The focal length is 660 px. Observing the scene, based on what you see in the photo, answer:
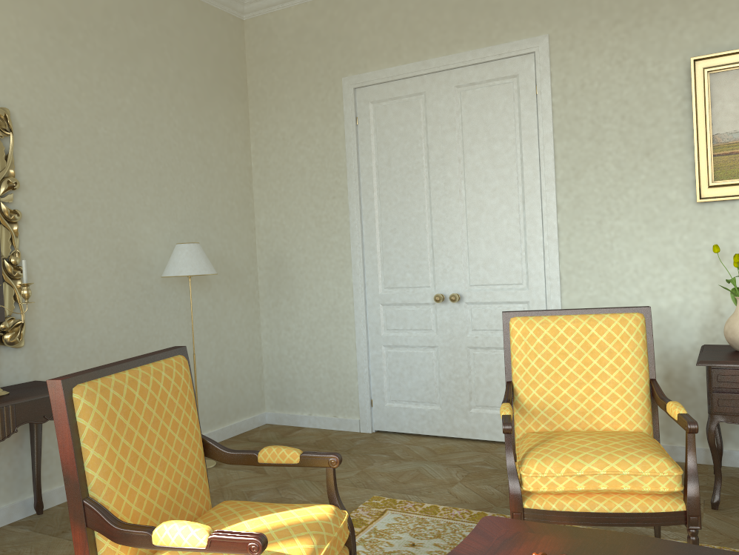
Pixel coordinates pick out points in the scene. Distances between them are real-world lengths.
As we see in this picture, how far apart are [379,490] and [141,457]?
2197mm

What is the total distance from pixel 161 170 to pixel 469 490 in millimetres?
3058

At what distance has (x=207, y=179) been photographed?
5.19 metres

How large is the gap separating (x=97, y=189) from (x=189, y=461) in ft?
8.76

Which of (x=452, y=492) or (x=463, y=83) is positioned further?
(x=463, y=83)

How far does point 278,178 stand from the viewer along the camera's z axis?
5552 mm

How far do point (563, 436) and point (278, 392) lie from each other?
3317 millimetres

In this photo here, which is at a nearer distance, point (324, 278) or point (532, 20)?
point (532, 20)

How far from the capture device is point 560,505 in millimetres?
2493

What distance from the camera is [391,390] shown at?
5140mm

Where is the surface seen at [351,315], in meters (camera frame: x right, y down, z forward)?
(-0.15, 0.30, 5.27)

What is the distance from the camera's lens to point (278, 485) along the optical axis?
4080mm

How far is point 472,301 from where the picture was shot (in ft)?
15.7

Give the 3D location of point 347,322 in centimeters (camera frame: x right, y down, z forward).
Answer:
(-18, 36, 529)

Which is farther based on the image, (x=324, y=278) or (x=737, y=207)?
(x=324, y=278)

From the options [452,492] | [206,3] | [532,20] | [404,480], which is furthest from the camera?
[206,3]

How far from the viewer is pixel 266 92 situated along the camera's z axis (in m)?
5.57

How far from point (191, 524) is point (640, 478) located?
1.66 m

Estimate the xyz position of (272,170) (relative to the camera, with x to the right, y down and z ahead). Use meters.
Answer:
(-0.82, -0.91, 5.57)

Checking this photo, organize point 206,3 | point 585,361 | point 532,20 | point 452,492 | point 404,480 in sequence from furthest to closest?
point 206,3
point 532,20
point 404,480
point 452,492
point 585,361

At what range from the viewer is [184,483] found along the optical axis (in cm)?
215

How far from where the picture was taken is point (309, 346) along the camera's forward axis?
5.47 m

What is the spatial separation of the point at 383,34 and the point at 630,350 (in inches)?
126
